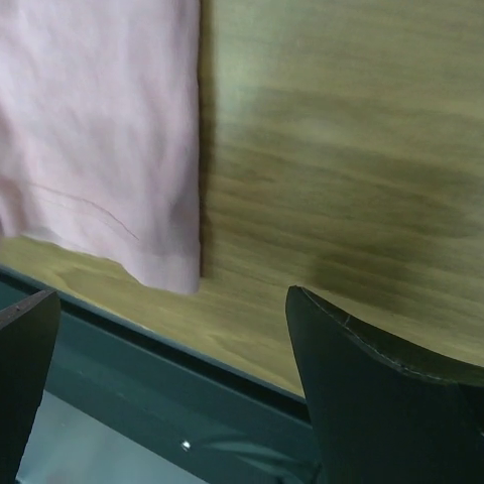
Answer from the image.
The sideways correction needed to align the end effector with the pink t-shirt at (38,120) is 6.3 centimeters left.
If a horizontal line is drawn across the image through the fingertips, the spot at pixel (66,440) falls below it.
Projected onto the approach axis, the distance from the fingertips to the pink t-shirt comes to 8.2 centimeters.
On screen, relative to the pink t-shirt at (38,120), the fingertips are lower.
